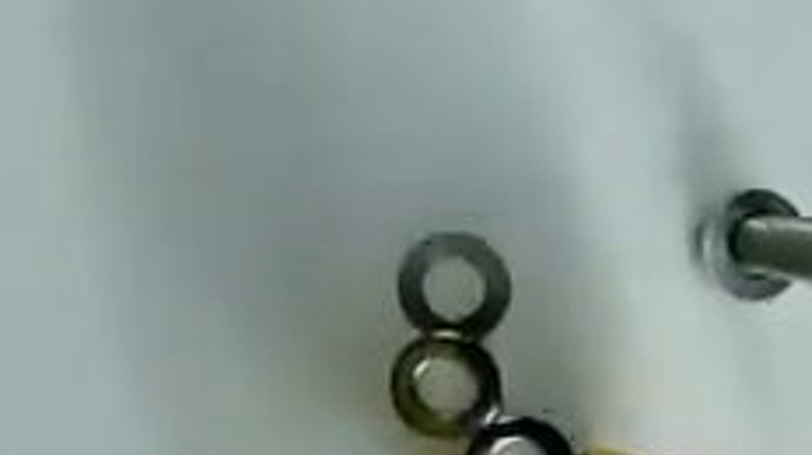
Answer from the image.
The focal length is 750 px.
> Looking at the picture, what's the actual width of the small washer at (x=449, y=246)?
1.9 cm.
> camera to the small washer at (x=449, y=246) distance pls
12.5 cm.
